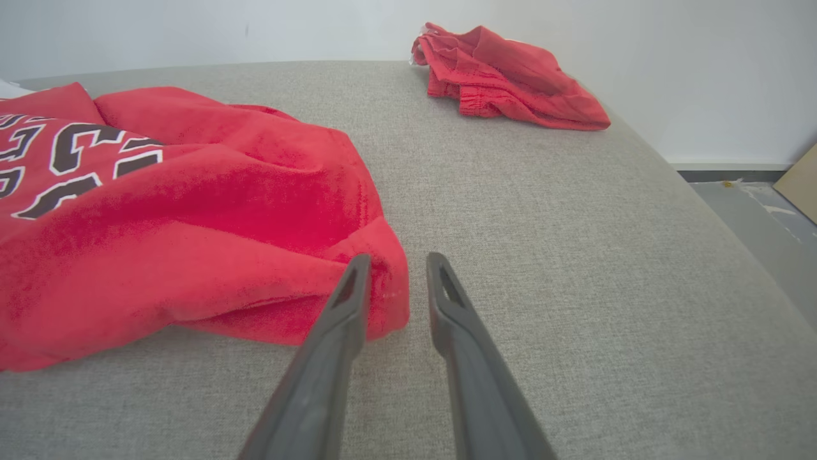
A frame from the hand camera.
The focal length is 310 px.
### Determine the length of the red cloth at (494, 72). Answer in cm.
Somewhere around 16.6 cm.

